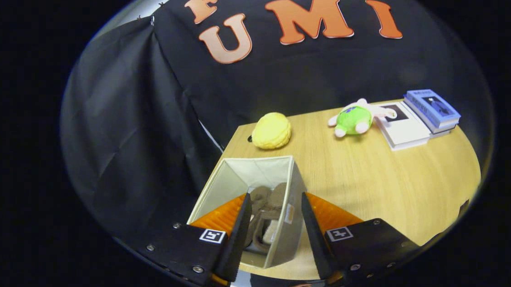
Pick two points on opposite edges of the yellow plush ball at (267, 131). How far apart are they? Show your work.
Physical span ≈ 14.7 cm
Edges: (252, 131), (291, 131)
Span in the image = 291 - 252 = 39 px
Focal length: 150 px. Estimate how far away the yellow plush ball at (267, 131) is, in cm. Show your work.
Distance = focal length × physical span / span in the image = 150 × 14.7 / 39 = 56.5 cm
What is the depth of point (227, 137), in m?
1.06
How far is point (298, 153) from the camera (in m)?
0.53
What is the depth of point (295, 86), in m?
0.72
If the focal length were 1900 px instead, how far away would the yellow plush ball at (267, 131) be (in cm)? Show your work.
Distance = focal length × physical span / span in the image = 1900 × 14.7 / 39 = 716.2 cm
